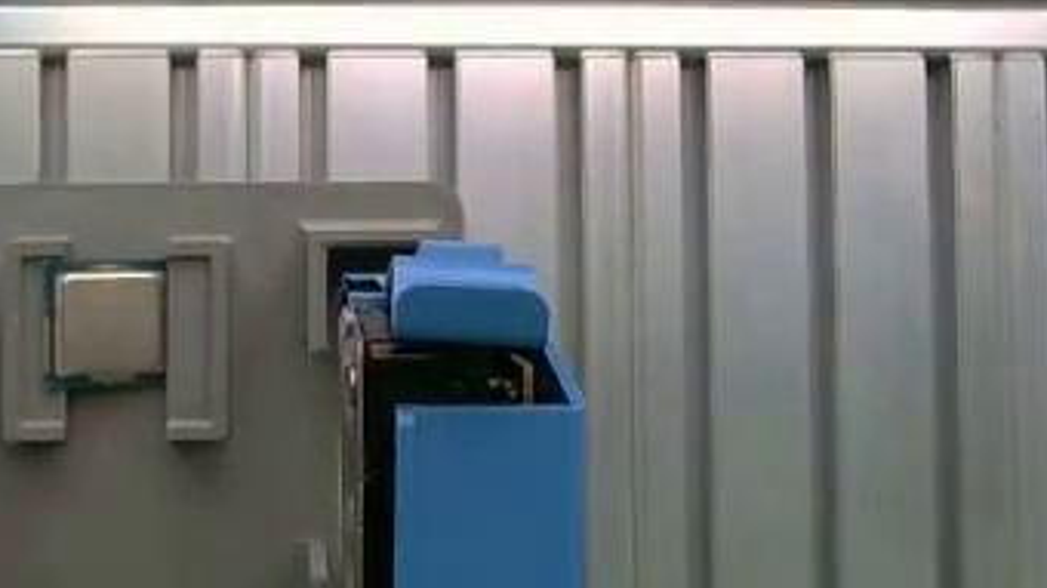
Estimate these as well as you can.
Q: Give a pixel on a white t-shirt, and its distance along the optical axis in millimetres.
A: white t-shirt not found
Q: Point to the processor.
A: x=106, y=321
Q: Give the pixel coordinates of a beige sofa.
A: can't see any beige sofa
